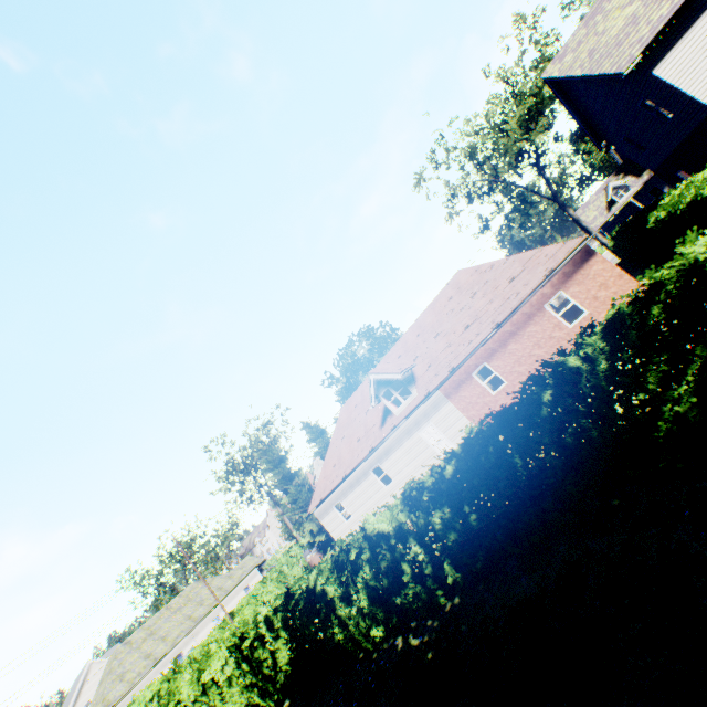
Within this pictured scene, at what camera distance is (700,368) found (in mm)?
4840

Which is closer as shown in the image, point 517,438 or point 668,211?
point 517,438

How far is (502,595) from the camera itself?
20.4 ft

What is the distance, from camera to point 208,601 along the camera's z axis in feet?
148

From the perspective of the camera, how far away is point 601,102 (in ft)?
60.6

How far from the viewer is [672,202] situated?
12.8 m

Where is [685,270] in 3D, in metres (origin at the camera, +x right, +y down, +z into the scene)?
(4.63, -1.16, 4.93)

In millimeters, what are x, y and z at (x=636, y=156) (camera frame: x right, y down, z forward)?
(17021, -11845, 21234)

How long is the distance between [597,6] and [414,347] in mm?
19897

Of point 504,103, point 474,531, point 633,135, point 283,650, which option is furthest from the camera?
point 504,103

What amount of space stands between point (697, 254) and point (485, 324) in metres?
14.4

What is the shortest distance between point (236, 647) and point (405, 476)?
14.3 m

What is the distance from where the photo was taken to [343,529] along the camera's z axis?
26688 mm

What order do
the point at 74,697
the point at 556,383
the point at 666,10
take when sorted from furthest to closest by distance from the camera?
1. the point at 74,697
2. the point at 666,10
3. the point at 556,383

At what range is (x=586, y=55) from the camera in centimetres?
1669

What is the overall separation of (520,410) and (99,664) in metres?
94.0

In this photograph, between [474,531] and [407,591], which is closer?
[474,531]

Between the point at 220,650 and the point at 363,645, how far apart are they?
6.03 metres

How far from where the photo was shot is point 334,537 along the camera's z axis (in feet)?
89.6

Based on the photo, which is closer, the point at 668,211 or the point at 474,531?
the point at 474,531

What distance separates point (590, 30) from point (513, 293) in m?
13.2

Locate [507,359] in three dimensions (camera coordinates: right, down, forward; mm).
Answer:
(8078, 319, 18531)

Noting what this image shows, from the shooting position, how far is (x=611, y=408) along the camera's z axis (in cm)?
552
